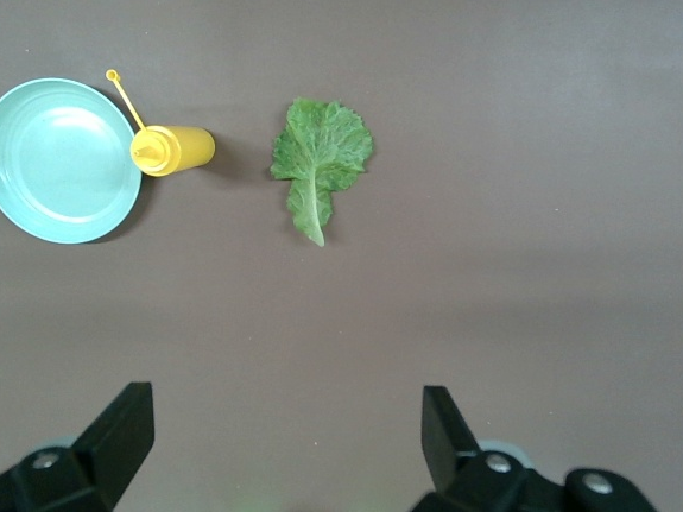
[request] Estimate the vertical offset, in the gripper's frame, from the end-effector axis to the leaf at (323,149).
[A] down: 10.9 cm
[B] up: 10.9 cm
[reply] B
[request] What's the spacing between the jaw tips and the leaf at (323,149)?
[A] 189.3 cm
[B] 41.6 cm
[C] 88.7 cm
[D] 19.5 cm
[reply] B
